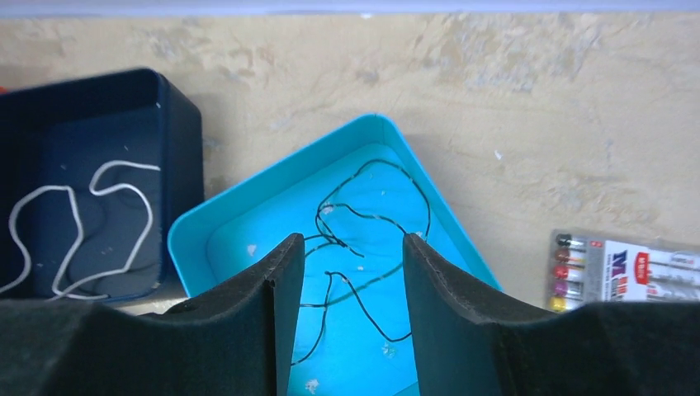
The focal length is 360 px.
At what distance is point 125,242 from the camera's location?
313 mm

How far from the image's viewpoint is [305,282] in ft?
0.953

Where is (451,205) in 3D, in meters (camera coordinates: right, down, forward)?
(0.078, 0.001, 0.296)

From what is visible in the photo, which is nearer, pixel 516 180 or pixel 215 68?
pixel 516 180

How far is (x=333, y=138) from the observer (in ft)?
0.870

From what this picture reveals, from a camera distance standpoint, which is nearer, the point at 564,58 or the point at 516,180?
the point at 516,180

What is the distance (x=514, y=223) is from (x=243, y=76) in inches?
11.01

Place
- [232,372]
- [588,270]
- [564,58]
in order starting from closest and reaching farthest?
[232,372], [588,270], [564,58]

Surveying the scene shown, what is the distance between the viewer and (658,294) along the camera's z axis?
0.253 m

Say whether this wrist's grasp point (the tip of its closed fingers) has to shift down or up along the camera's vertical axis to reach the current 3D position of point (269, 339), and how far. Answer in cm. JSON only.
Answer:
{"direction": "down", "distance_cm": 1.9}

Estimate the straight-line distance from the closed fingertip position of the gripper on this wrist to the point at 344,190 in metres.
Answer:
0.158

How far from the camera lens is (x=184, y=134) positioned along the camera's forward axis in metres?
0.300

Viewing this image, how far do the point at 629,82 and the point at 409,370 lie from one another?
305 millimetres

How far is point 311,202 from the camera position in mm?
305

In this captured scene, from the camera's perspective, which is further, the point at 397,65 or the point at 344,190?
the point at 397,65

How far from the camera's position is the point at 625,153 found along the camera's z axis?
0.292 meters

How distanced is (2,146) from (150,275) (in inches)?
7.37

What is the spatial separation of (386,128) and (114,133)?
0.265 meters

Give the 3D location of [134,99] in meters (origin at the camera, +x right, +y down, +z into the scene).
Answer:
(-0.204, -0.096, 0.326)

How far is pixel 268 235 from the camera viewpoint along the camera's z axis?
0.991 ft

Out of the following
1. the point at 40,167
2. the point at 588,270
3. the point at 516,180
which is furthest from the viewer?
the point at 40,167

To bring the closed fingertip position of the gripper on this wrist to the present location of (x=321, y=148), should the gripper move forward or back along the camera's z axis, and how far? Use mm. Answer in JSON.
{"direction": "forward", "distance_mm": 121}

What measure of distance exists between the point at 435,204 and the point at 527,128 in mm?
115

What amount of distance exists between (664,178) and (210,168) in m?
0.383

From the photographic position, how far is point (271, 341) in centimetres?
9.1

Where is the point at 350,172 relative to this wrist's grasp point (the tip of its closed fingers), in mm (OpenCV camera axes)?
(-4, -42, 158)

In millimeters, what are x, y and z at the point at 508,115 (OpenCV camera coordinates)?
(131, -76, 309)
